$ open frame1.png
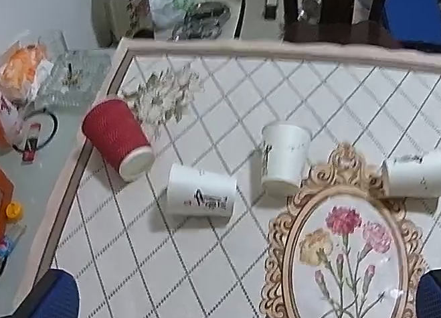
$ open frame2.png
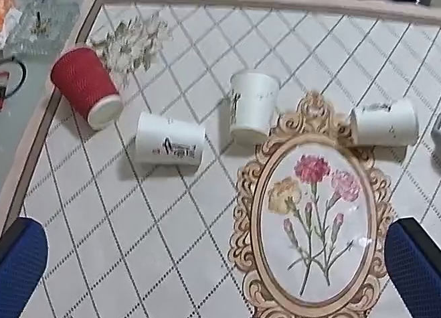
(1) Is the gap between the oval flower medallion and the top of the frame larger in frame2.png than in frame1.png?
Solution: no
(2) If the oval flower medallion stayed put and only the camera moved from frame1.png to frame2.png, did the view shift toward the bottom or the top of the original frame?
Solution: the bottom
